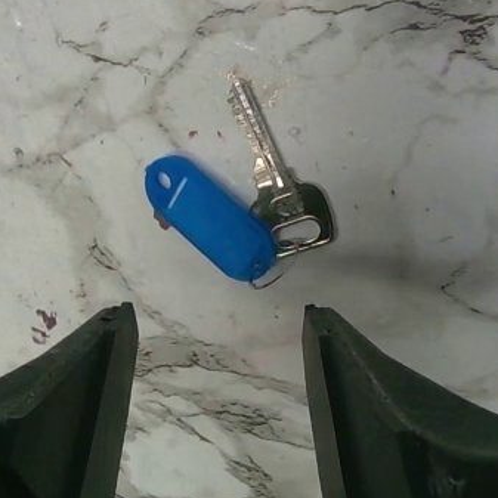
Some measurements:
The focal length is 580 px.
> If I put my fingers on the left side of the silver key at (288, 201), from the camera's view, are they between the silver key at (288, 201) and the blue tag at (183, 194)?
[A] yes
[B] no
A
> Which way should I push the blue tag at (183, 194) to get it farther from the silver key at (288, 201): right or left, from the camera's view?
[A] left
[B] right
A
